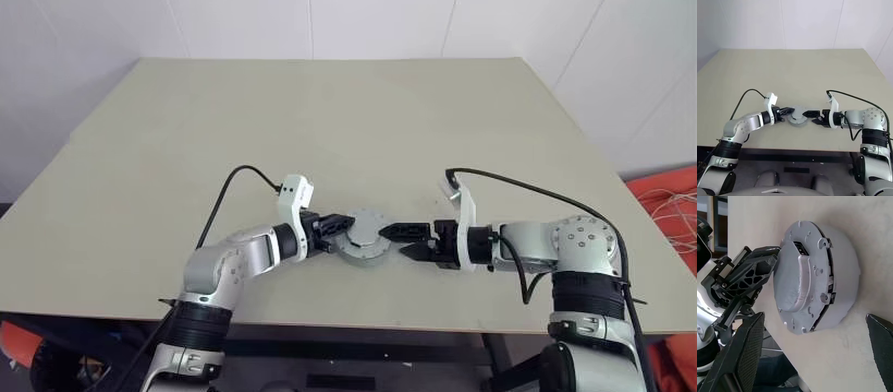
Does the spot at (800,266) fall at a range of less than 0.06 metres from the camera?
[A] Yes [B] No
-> [B]
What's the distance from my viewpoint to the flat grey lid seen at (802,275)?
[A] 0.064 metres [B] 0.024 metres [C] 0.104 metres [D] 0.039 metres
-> [C]
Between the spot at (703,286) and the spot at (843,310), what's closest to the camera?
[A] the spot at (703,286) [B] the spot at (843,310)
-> [B]
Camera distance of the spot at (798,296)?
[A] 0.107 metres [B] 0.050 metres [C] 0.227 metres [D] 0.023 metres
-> [A]
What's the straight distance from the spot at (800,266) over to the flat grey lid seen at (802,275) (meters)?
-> 0.006 metres
